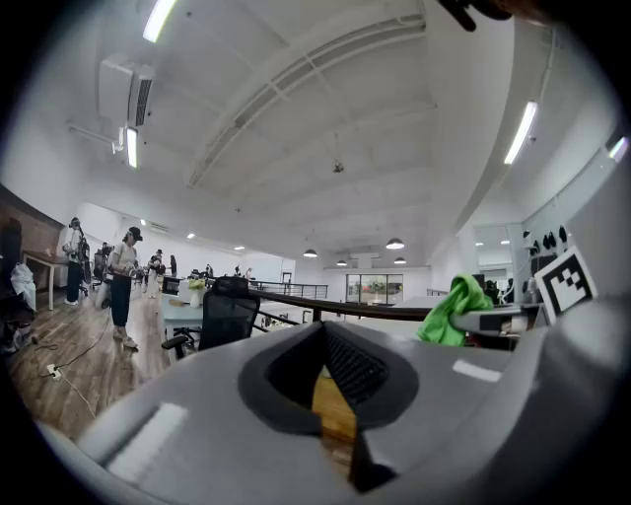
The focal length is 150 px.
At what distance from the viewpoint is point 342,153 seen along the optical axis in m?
2.575

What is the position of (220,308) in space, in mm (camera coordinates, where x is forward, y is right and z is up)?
(1095, -850, -498)

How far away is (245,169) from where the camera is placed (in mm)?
2939

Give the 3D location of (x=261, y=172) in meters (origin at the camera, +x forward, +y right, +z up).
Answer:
(3.069, -1.320, 1.821)

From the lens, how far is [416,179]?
2868mm

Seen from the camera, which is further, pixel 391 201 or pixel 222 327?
pixel 391 201

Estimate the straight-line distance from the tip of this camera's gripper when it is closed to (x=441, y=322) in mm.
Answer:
196

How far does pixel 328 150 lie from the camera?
2527 millimetres

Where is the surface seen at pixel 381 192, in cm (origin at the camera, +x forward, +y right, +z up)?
(349.9, 159.6, 148.8)

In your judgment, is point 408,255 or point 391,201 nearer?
point 391,201

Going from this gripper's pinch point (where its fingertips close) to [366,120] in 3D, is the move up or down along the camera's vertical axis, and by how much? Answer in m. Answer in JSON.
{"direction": "up", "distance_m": 2.153}

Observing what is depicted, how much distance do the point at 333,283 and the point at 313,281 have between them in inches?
36.01

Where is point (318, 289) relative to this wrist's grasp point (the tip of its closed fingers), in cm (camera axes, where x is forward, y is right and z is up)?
(606.8, -0.2, -160.3)

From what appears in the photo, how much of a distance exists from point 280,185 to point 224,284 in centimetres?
309.1

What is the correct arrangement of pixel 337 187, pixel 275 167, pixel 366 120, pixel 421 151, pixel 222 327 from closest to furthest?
pixel 222 327
pixel 366 120
pixel 421 151
pixel 275 167
pixel 337 187

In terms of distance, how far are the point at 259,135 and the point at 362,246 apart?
208.30 inches

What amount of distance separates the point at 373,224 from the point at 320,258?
274.4 centimetres

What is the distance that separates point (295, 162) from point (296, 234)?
3245mm

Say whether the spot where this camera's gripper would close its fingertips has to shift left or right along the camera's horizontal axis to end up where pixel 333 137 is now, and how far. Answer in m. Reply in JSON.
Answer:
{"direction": "right", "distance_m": 0.256}

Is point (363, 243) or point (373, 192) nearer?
point (373, 192)

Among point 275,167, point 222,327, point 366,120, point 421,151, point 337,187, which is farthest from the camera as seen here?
point 337,187

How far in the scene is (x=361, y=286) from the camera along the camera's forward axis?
6154 millimetres

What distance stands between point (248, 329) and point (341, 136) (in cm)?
306.3

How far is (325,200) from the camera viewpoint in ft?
13.211

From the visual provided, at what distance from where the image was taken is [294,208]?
4.452m

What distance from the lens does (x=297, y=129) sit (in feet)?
6.888

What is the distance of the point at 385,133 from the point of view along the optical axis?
6.728 feet
